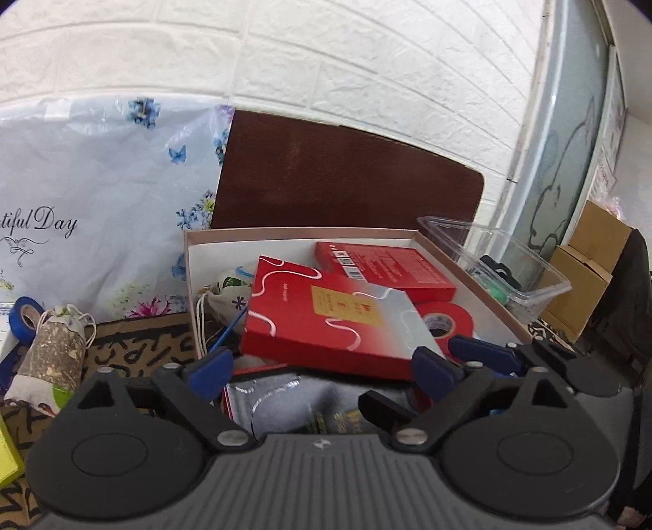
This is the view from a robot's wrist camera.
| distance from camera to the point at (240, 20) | 23.2 cm. |
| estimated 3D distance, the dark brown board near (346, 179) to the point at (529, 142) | 60.9 cm. |
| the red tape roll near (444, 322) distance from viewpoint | 27.1 cm. |
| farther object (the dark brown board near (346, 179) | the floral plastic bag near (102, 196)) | The dark brown board. |
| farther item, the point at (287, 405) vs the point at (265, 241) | The point at (265, 241). |
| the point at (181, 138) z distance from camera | 25.2 cm. |
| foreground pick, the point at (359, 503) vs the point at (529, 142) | The point at (359, 503). |
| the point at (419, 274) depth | 32.1 cm. |
